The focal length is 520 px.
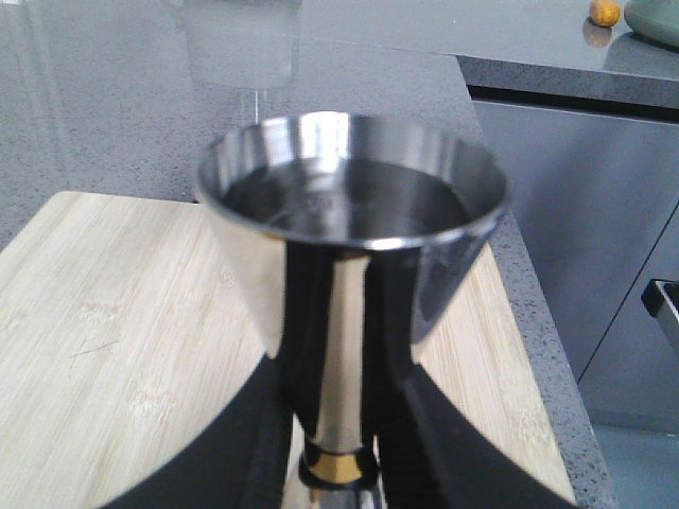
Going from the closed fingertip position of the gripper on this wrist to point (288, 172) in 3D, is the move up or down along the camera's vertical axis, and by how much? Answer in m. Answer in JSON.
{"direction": "up", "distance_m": 0.044}

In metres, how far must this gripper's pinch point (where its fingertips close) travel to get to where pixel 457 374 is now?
0.145

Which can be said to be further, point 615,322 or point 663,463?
point 663,463

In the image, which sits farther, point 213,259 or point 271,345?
point 213,259

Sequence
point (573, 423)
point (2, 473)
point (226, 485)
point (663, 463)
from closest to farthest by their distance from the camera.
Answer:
point (226, 485) → point (2, 473) → point (573, 423) → point (663, 463)

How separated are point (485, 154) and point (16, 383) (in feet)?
0.731

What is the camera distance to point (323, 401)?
8.6 cm

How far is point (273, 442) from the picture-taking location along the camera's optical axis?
8.4 centimetres

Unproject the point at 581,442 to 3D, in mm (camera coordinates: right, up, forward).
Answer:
(112, -97, 244)

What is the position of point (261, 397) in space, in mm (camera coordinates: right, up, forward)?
(-13, -28, 88)

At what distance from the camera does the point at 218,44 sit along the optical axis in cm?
66.5

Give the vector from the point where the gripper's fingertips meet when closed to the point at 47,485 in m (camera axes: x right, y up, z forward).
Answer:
(-0.105, -0.057, 0.073)

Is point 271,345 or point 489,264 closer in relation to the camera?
point 271,345

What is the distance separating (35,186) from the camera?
371 mm

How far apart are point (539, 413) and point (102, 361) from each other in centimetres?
19.5

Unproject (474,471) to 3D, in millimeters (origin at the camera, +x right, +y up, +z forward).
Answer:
(18, -32, 70)

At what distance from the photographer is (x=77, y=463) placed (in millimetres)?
196

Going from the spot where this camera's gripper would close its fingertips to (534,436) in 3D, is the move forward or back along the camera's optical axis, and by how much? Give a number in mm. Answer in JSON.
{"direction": "forward", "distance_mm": 106}

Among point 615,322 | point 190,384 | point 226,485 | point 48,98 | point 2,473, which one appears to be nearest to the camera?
point 226,485

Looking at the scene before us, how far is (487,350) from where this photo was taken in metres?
0.259

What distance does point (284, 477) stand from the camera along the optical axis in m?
0.103

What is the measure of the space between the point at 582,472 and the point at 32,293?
0.273 m

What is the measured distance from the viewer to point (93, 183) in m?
0.381

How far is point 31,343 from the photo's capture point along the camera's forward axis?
0.239 meters

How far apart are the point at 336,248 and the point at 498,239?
0.329 metres

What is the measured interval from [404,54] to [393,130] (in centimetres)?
65.5
